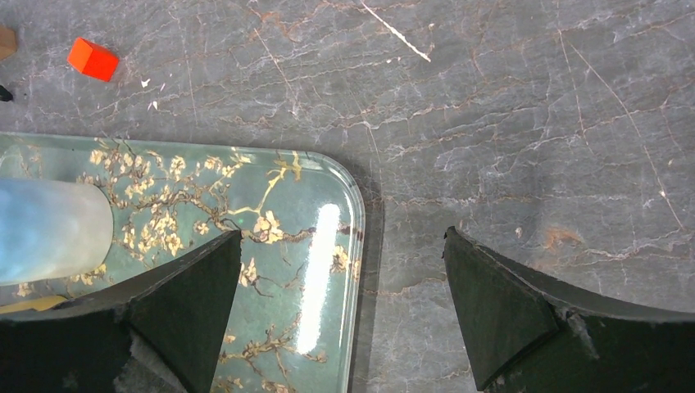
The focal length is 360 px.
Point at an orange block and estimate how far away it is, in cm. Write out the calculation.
Pixel: (90, 57)
Opposite edges: (86, 75), (99, 46)
Apparent size = sqrt((99 - 86)**2 + (75 - 46)**2) = 32 px
Real size ~ 2.9 cm
Distance from the camera = focal length * real size / apparent size = 360 * 2.9 / 32 = 32.6 cm
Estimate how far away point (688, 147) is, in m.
0.183
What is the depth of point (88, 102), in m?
0.347
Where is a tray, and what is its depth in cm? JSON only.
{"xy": [187, 191], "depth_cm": 29.2}
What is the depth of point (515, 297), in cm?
8.7
